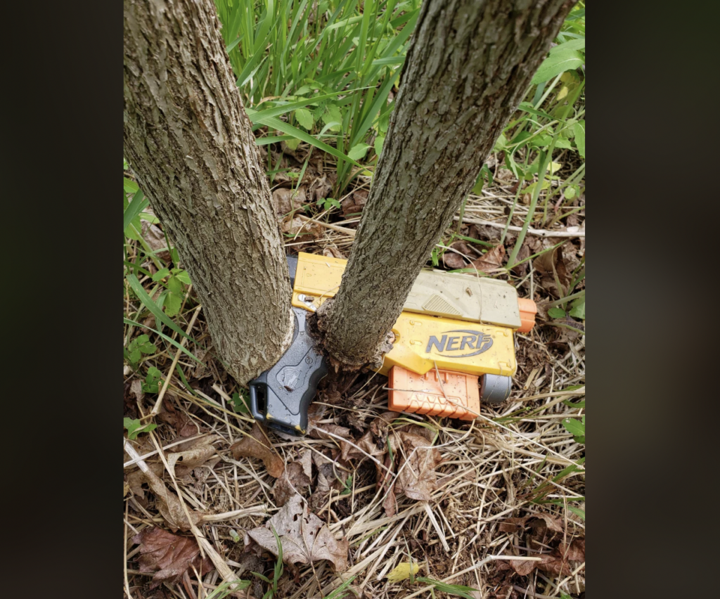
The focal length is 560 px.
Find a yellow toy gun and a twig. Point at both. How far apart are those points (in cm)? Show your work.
Yellow toy gun: at (422, 349), depth: about 66.6 cm
Twig: at (519, 229), depth: about 82.9 cm
Offset in the image plane: about 23.0 cm
Depth offset = 82.9 - 66.6 = 16.3 cm
Distance = sqrt(offset in the image plane^2 + depth offset^2) = sqrt(23.0^2 + 16.3^2) = 28.2 cm
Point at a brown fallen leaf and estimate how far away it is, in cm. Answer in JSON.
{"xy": [300, 537], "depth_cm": 61.5}
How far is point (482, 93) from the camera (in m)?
0.337
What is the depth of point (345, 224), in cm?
78.7
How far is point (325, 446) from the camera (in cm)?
67.9
